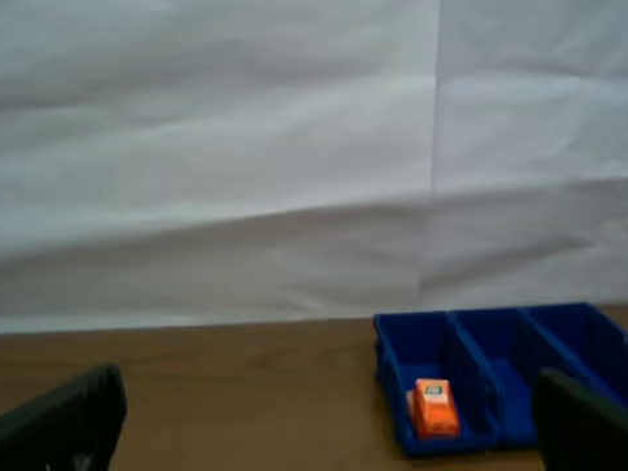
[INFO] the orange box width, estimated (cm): 5
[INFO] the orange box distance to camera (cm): 43
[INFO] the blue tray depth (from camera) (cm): 55
